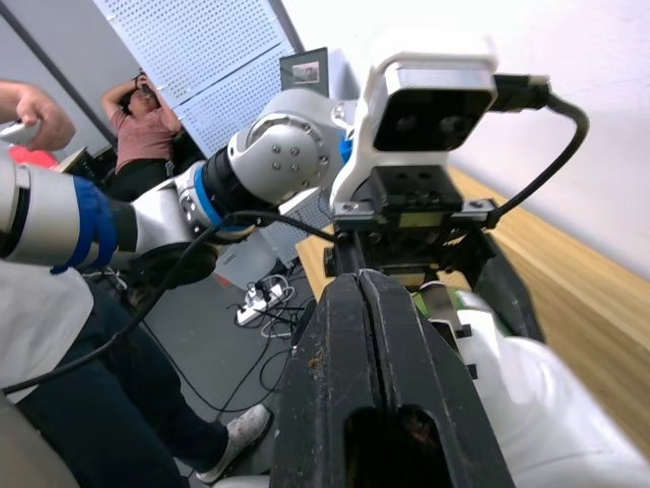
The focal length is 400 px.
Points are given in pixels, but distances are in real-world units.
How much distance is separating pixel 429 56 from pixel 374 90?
0.078 feet

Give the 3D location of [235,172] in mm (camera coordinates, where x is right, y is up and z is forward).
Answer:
(-64, 50, 286)

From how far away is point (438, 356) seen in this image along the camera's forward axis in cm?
6.7

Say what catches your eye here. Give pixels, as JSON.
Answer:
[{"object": "seated person", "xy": [142, 136]}]

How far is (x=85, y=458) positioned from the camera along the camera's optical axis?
571 millimetres

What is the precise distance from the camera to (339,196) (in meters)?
0.202

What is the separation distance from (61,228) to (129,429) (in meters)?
0.507

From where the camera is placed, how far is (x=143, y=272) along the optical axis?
32.4cm

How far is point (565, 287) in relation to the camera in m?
0.415

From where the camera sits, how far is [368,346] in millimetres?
69

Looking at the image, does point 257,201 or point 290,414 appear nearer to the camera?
point 290,414

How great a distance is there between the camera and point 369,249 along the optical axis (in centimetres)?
18.0

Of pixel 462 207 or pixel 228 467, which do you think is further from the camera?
pixel 228 467

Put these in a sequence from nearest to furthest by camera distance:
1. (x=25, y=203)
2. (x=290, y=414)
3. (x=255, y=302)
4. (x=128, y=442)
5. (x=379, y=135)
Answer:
(x=290, y=414), (x=379, y=135), (x=25, y=203), (x=128, y=442), (x=255, y=302)

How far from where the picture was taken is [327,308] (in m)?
0.078

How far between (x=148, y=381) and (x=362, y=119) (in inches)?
32.19

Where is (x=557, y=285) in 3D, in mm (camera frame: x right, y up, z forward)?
(250, -47, 421)

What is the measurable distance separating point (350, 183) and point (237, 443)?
1.101m
